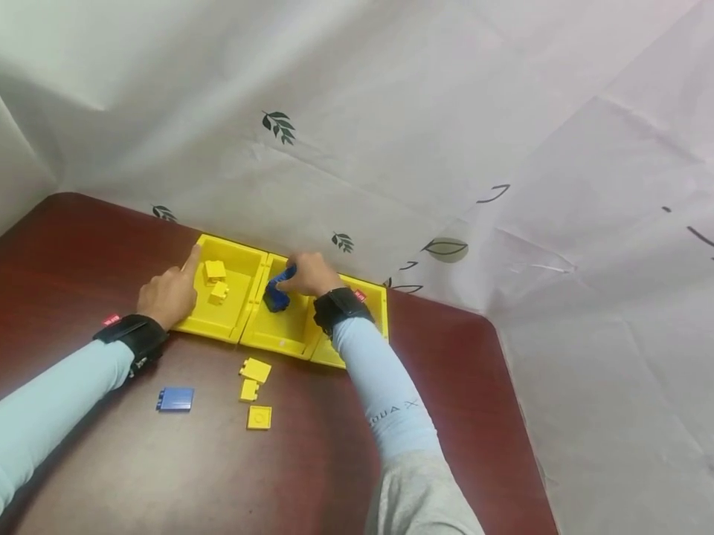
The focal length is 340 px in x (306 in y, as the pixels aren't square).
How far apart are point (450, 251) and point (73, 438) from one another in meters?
0.66

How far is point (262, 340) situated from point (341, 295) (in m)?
0.17

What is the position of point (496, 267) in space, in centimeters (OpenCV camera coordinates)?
(29.7, 0.1, 76.0)

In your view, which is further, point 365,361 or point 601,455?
point 601,455

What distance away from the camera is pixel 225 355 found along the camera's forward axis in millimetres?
532

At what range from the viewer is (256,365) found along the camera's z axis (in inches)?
20.89

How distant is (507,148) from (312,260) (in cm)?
35.5

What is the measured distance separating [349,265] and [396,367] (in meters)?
0.36

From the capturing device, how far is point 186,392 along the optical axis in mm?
460

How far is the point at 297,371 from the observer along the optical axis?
569 millimetres

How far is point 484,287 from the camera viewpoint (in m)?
0.81

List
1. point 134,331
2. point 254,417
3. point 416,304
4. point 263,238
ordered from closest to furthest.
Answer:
1. point 134,331
2. point 254,417
3. point 263,238
4. point 416,304

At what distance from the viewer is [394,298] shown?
0.81m

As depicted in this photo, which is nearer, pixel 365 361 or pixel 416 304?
pixel 365 361

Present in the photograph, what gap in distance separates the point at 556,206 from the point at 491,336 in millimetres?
358

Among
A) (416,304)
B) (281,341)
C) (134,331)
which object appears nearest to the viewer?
(134,331)

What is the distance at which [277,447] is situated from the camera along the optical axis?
0.48 m

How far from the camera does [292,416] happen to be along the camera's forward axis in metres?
0.52

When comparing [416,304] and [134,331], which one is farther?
[416,304]

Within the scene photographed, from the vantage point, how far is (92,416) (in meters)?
0.41

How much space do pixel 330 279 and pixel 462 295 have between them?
17.76 inches

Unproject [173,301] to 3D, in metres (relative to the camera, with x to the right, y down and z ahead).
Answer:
(-0.248, 0.052, 0.450)

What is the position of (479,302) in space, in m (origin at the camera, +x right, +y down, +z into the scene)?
(0.293, 0.095, 0.850)
